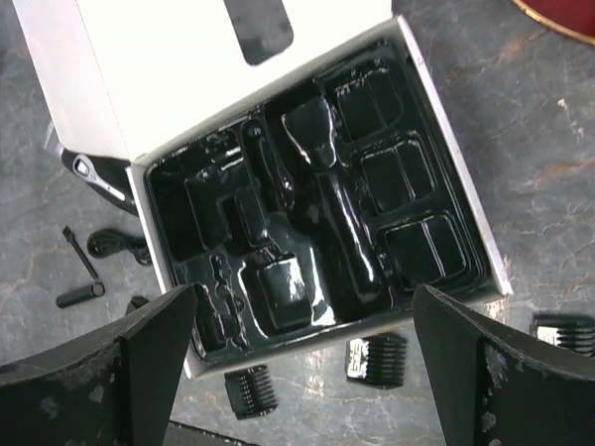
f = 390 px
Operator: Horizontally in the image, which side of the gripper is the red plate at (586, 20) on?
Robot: right
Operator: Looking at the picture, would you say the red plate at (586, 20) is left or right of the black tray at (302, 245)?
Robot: right
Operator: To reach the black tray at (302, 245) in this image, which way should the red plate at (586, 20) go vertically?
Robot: down
